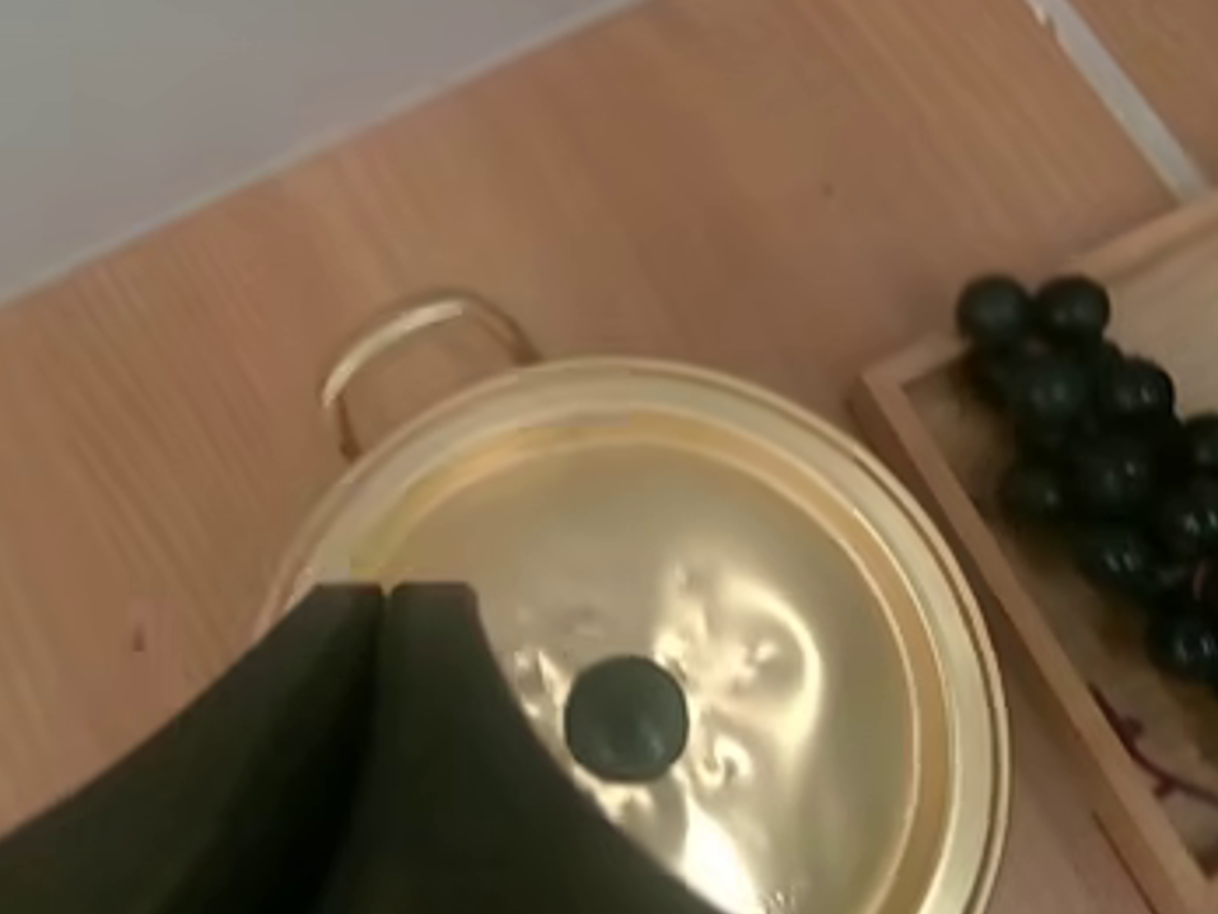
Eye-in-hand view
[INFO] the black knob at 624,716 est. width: 3 centimeters
